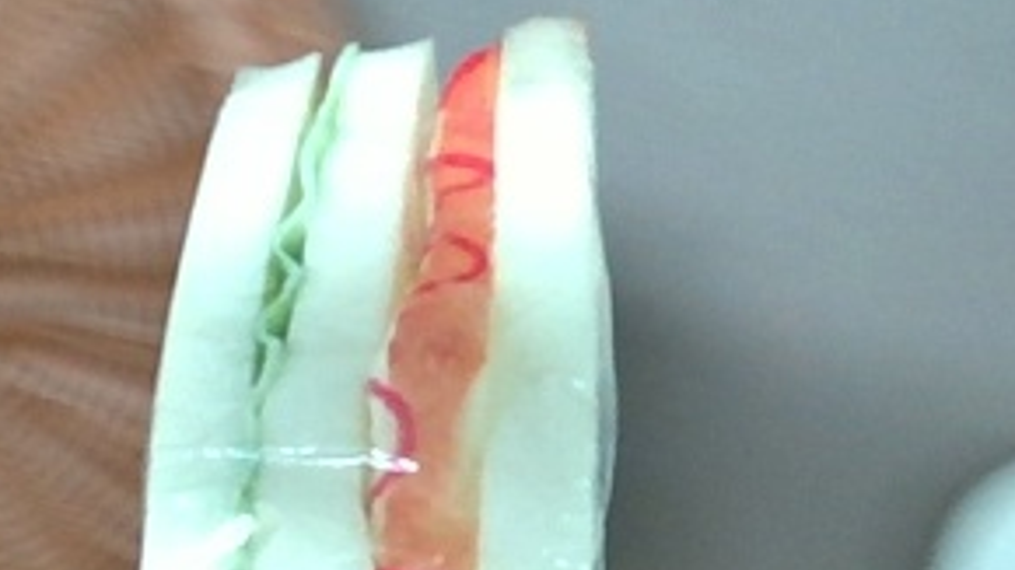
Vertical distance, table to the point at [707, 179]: 0.0 cm.
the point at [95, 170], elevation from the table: 1.6 cm.
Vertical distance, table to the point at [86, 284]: 1.5 cm.
